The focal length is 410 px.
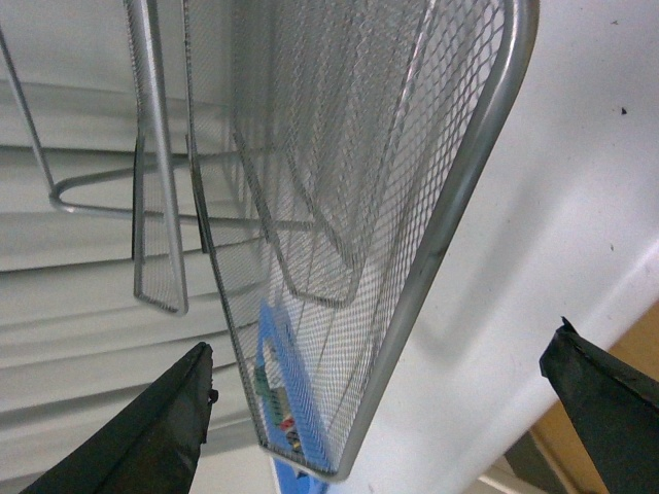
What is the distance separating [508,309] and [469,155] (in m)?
0.128

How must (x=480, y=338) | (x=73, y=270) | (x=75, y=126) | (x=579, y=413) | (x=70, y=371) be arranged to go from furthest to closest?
(x=70, y=371) → (x=73, y=270) → (x=75, y=126) → (x=480, y=338) → (x=579, y=413)

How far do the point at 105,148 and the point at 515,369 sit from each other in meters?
0.482

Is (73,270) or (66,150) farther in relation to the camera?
(73,270)

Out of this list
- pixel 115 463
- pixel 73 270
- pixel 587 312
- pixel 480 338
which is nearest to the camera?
pixel 115 463

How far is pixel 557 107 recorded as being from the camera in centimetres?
17.0

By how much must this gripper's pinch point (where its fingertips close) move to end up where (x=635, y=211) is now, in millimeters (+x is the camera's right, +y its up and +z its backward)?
(102, 37, -46)

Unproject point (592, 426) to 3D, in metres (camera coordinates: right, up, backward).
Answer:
(0.056, -0.037, -0.086)

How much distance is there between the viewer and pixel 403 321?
0.465ft

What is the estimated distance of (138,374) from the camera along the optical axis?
744mm

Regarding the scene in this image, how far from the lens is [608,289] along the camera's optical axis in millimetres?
159

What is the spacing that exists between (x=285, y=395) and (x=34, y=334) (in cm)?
54.5

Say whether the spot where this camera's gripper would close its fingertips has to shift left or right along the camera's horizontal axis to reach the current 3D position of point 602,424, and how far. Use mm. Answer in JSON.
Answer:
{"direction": "right", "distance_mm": 48}

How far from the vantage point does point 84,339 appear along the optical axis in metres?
0.649

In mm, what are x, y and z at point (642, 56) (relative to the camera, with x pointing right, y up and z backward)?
(107, 67, -139)

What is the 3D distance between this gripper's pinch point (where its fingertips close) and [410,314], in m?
0.044

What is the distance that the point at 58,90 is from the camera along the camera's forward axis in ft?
1.394

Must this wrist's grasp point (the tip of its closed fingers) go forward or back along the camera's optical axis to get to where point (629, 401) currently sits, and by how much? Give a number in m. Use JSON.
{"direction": "back", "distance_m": 0.024}

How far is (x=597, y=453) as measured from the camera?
8.6 cm

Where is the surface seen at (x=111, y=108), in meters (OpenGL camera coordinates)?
(-0.244, 0.161, -0.455)

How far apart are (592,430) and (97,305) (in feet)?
2.203

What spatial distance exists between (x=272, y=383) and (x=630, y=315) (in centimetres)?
19.1

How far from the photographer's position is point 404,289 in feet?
0.454

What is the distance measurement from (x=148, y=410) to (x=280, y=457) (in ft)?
0.575

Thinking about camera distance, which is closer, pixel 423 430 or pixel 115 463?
pixel 115 463

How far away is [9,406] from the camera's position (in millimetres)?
666
